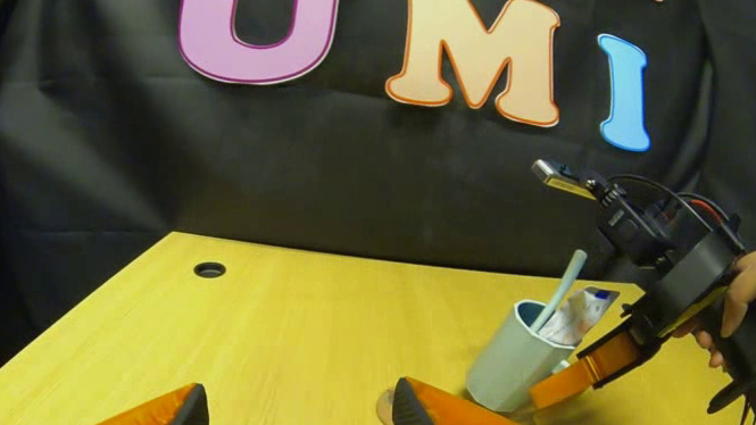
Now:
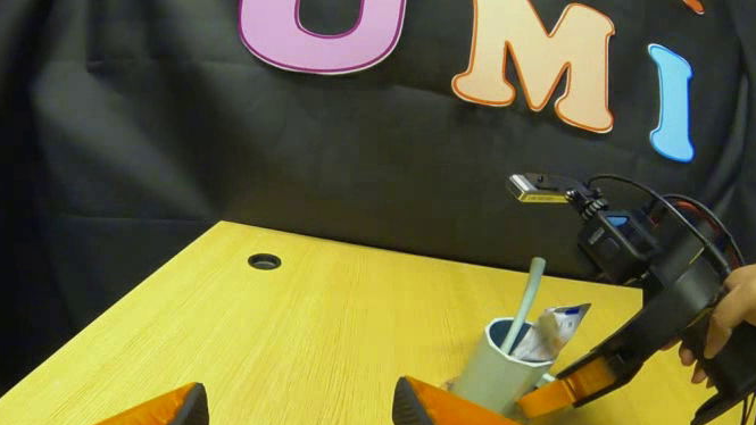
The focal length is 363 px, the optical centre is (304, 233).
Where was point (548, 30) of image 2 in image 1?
[487, 26]
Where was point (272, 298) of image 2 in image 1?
[215, 305]
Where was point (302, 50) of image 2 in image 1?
[238, 61]
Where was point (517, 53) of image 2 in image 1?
[454, 52]
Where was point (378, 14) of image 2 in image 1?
[309, 21]
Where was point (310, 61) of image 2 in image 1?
[246, 72]
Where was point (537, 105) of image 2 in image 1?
[476, 102]
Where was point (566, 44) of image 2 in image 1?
[507, 40]
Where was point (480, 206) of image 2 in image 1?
[422, 207]
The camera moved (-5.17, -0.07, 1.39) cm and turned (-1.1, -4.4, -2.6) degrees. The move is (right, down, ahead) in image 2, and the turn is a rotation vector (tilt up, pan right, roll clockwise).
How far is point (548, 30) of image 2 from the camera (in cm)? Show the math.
Same point in image 1: (487, 26)
Lens distortion: too large to triangulate
Estimated depth ≈ 44.9 cm
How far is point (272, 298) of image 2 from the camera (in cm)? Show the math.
Same point in image 1: (215, 305)
Lens distortion: too large to triangulate
Estimated depth ≈ 49.9 cm
